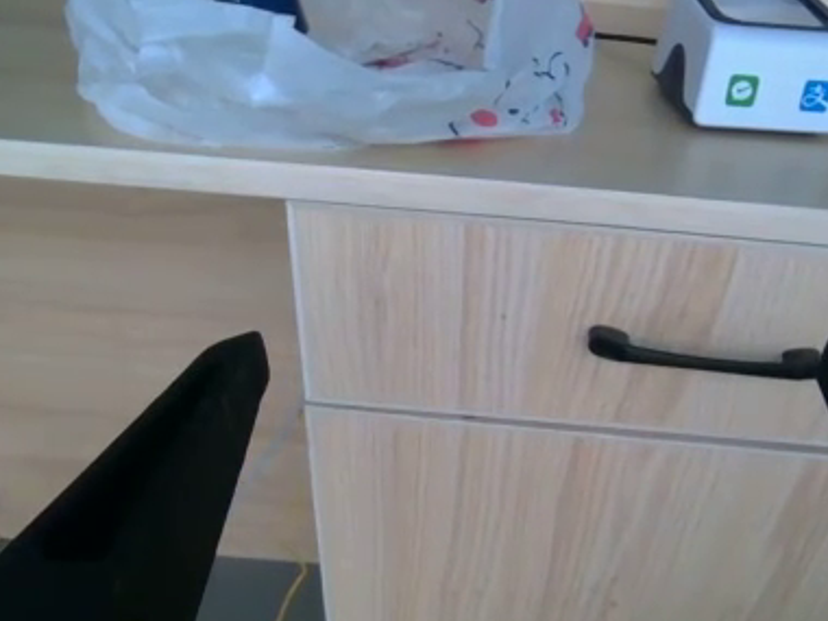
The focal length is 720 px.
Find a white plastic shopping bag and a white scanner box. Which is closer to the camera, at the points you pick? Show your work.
White plastic shopping bag: at (314, 88), depth ≈ 27.8 cm
White scanner box: at (761, 55), depth ≈ 40.2 cm
Comparison: 27.8 < 40.2
Closer to the camera: white plastic shopping bag
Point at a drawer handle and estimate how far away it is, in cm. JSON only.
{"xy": [611, 345], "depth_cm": 38.5}
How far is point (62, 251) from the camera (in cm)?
90.6
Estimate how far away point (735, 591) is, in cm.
53.2
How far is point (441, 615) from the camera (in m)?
0.560
